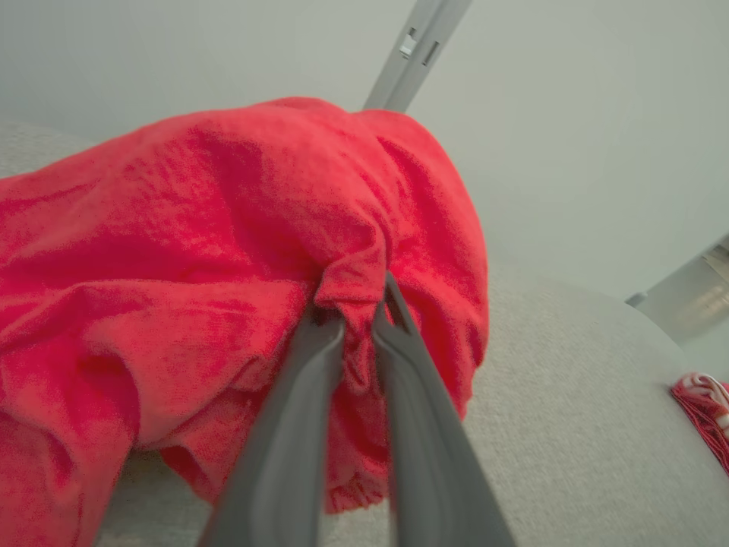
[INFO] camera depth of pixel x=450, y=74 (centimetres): 53.3
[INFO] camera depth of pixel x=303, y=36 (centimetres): 44.6
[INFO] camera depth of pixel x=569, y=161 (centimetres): 69.6
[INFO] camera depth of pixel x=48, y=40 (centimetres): 38.4
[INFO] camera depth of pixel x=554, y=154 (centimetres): 67.7
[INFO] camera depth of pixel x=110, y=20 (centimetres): 38.3
